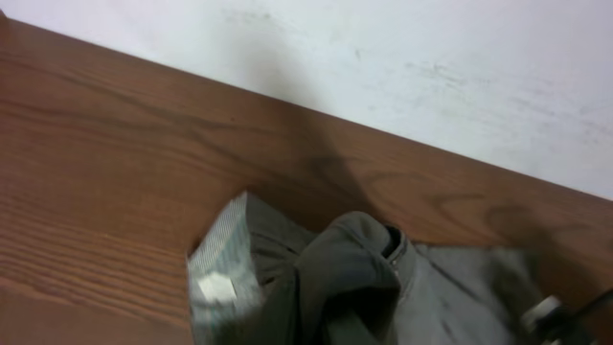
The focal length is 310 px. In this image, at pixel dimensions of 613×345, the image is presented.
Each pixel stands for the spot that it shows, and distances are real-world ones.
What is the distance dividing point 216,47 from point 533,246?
578mm

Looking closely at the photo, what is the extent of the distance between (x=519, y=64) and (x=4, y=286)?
638 mm

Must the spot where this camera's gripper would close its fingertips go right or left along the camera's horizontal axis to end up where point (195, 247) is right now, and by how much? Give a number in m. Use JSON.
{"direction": "left", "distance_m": 0.142}

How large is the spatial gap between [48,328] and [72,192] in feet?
0.512

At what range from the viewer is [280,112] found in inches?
19.90

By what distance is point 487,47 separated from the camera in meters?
0.360

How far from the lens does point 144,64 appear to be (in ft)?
1.622

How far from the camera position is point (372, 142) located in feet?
1.693

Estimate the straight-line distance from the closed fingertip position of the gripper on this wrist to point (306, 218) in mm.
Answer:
343

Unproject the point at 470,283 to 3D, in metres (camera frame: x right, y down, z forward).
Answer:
(0.233, 0.159, 0.446)

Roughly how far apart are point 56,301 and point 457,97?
553mm

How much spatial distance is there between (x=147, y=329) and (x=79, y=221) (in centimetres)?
15.6

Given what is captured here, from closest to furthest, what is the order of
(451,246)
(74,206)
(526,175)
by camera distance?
1. (74,206)
2. (451,246)
3. (526,175)

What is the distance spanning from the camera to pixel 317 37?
0.398 meters

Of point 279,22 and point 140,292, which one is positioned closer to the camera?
point 140,292

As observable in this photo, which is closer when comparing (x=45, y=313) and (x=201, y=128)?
(x=45, y=313)

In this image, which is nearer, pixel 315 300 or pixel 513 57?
pixel 315 300

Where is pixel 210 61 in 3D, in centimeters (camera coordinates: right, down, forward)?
(-15.2, -17.1, 47.6)

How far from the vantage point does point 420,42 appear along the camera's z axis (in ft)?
1.225

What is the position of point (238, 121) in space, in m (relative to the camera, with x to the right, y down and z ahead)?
(-0.110, -0.081, 0.483)

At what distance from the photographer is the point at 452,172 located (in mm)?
522

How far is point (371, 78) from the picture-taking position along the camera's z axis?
0.438 meters

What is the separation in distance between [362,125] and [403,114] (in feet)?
0.235

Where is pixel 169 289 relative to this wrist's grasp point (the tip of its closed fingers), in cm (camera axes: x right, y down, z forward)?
(-16.5, 10.4, 27.0)

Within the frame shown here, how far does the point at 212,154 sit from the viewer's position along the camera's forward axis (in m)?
0.450

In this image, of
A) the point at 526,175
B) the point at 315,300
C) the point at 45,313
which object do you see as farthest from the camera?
the point at 526,175

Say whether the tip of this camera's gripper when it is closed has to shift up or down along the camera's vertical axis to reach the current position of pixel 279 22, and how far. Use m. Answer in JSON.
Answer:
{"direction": "up", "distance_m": 0.224}
